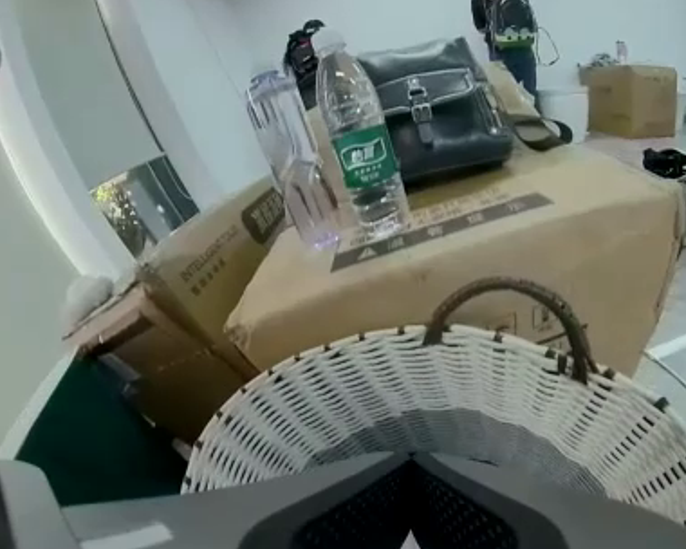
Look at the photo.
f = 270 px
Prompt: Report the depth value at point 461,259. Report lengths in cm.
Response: Approximately 22.5 centimetres

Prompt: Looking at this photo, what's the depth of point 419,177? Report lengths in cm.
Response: Approximately 39.3 centimetres

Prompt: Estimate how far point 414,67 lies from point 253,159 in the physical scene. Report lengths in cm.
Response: Approximately 185.2 centimetres

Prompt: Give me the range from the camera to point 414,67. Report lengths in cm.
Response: Approximately 40.0 centimetres

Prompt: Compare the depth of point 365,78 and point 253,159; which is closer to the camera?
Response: Point 365,78

